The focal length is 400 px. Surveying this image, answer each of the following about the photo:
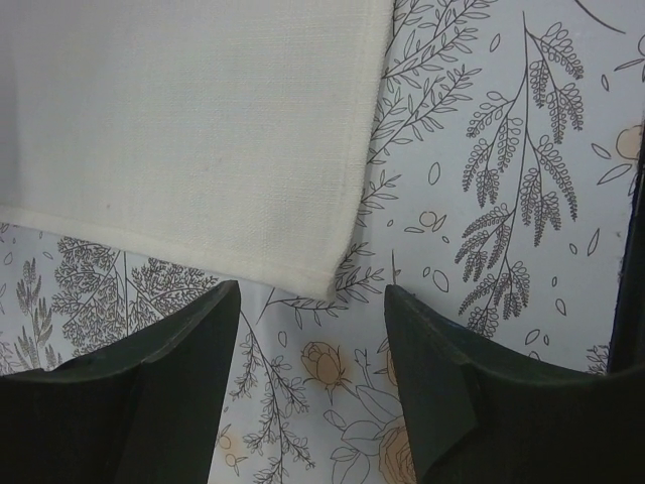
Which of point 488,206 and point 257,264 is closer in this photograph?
point 488,206

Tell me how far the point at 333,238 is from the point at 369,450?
90 mm

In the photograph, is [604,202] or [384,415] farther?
[384,415]

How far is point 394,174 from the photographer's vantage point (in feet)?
0.485

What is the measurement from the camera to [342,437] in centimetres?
16.7

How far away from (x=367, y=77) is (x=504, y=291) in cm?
9.3

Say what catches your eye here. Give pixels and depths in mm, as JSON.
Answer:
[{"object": "napkin", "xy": [191, 131], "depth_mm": 173}]

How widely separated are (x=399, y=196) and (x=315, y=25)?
73 mm

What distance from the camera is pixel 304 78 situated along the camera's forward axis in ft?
0.506

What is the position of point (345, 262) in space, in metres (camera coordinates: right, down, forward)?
(0.012, 0.007, 0.158)

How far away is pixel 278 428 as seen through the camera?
0.579ft

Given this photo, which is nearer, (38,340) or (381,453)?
(381,453)

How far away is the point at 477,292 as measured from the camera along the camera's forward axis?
0.469ft

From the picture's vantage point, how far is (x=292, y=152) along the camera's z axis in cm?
15.9

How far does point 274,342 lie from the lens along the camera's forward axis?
0.172 meters

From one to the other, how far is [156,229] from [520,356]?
159mm

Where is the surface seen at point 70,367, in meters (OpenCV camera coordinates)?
(-0.044, 0.022, 0.071)

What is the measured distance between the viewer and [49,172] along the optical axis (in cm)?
20.3
